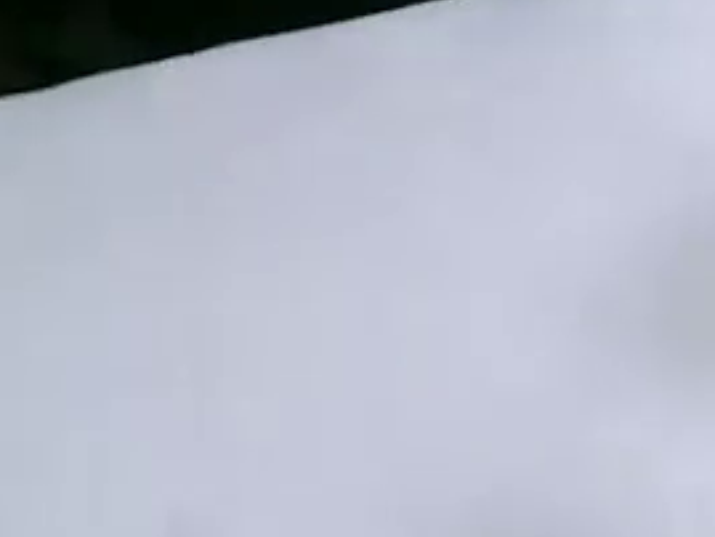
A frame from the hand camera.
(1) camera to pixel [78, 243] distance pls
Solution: 0.418 m
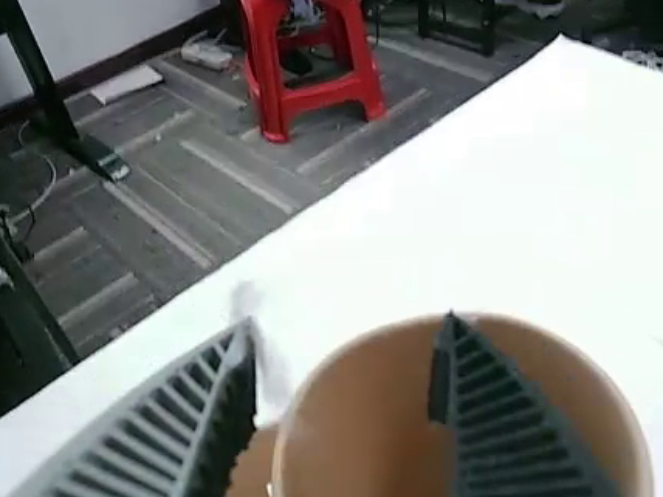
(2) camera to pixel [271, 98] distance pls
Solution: 1.585 m
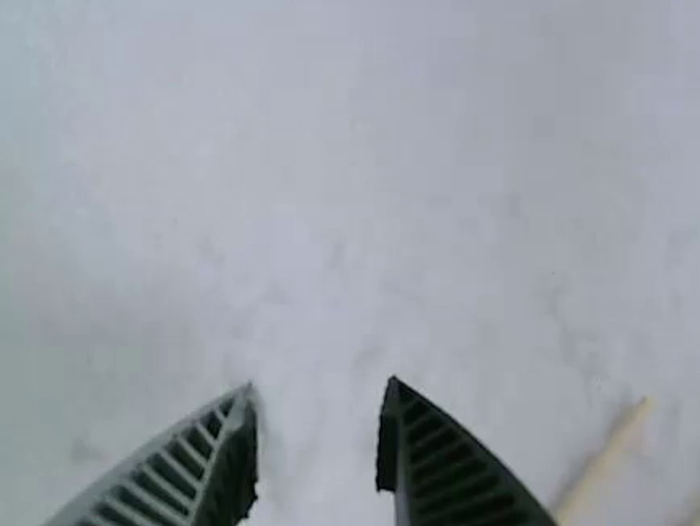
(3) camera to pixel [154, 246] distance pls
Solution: 0.218 m
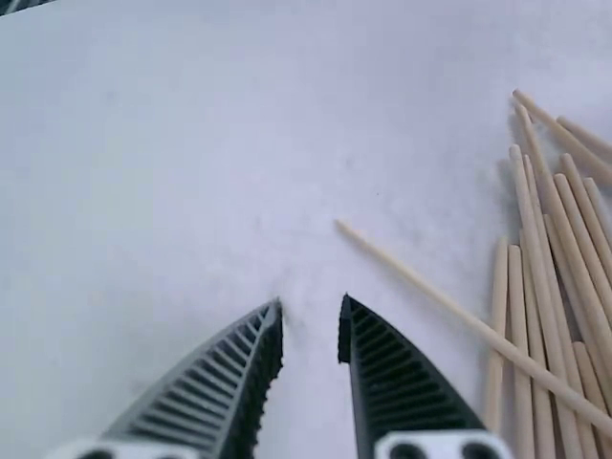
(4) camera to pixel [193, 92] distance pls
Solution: 0.267 m
